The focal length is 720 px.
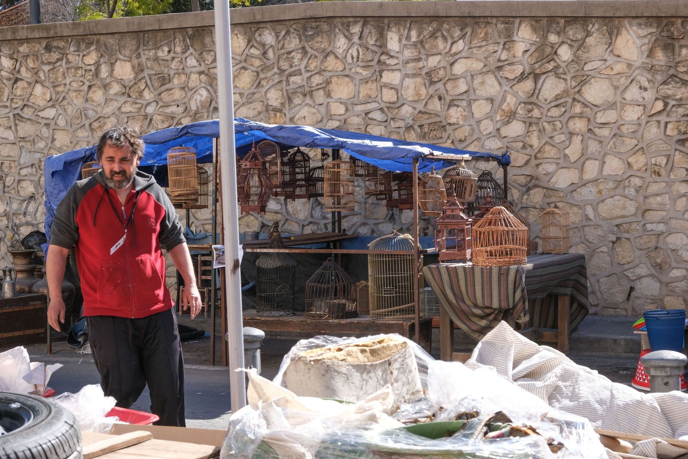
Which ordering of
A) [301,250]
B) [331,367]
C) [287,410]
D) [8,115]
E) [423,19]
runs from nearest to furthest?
1. [287,410]
2. [331,367]
3. [301,250]
4. [423,19]
5. [8,115]

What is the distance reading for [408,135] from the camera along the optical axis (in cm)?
934

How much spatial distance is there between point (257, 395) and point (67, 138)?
30.7 ft

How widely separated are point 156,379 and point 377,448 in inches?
89.2

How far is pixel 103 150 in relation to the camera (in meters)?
3.90

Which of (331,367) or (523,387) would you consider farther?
(523,387)

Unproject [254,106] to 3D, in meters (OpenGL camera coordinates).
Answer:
(-1.23, 1.68, -9.90)

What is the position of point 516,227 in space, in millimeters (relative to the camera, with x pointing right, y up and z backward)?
(1491, 19, -6242)

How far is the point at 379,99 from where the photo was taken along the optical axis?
9.40 metres

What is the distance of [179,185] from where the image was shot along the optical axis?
7344 millimetres

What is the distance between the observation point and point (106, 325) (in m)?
3.88

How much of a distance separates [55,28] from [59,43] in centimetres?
24

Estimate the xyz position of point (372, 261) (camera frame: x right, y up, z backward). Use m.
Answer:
(0.26, -0.30, -6.80)

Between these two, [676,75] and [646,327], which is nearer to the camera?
[646,327]

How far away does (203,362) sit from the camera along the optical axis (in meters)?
7.36

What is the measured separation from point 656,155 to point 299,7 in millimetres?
4811

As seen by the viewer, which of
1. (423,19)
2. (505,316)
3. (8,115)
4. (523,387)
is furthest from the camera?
(8,115)

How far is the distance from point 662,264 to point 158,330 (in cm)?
637

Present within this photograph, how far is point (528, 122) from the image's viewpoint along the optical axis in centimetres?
880

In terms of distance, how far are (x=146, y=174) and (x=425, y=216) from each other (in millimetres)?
5565

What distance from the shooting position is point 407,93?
30.5ft

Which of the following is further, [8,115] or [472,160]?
[8,115]

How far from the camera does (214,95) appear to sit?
1001 cm
